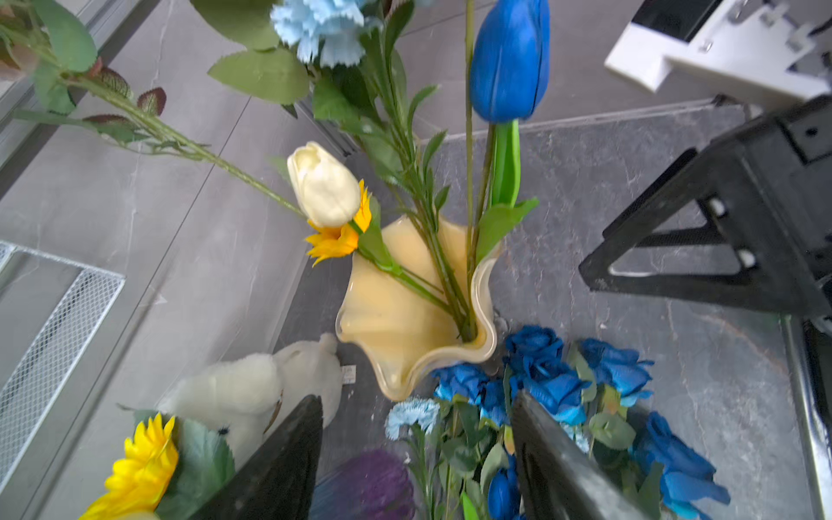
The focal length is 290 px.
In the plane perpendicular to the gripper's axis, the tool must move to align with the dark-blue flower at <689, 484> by twenty-three centimetres right and nineteen centimetres down.
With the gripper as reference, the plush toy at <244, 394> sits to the left.
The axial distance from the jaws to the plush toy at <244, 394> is sixteen centimetres.
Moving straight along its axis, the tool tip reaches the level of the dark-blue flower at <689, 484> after seven centimetres.
